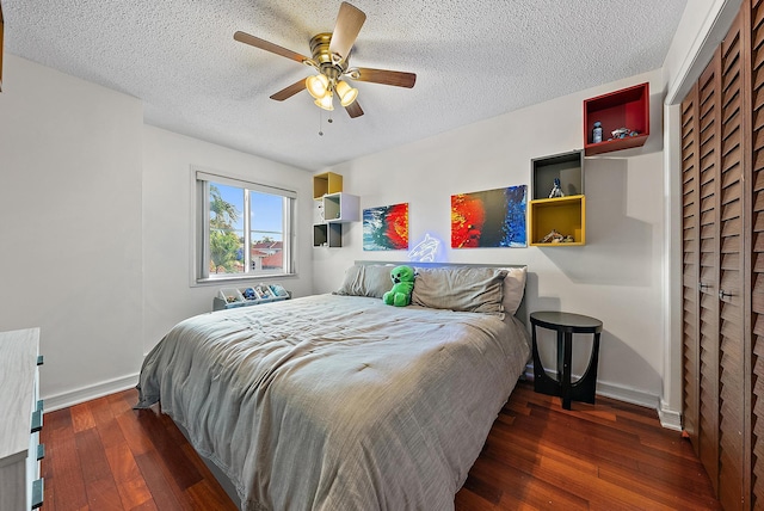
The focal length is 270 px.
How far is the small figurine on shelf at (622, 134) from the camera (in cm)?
192.2
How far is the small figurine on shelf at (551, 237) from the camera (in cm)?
219.7
